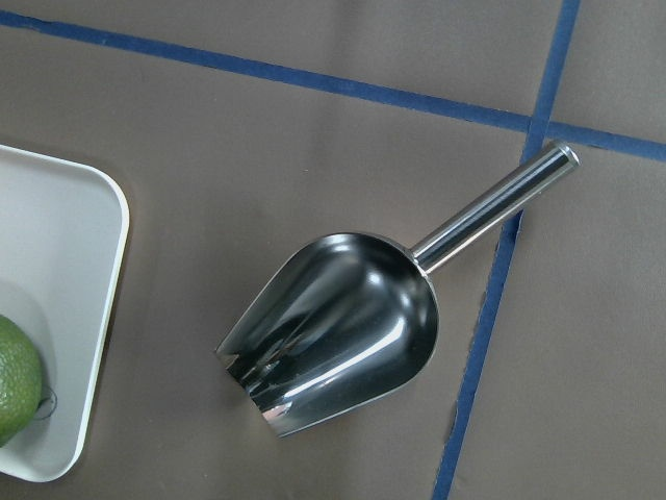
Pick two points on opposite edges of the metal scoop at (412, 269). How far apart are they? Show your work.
Real size: about 24.0 cm
Edges: (250, 396), (569, 148)
Size in the image = sqrt((569 - 250)^2 + (396 - 148)^2) = 404 px
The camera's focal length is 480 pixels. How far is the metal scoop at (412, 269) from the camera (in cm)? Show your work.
Depth = focal length * real size / size in the image = 480 * 24.0 / 404 = 28.5 cm
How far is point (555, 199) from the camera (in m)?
0.29
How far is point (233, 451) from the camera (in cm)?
33.0
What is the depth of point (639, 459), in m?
0.30
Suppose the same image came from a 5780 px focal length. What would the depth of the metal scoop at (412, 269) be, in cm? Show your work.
Depth = focal length * real size / size in the image = 5780 * 24.0 / 404 = 343.4 cm
